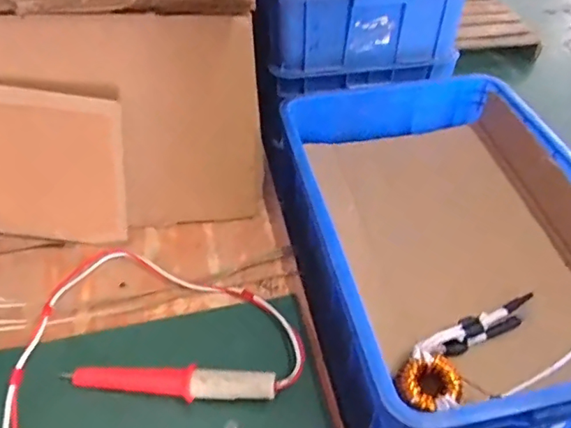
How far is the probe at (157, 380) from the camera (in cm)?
61.5
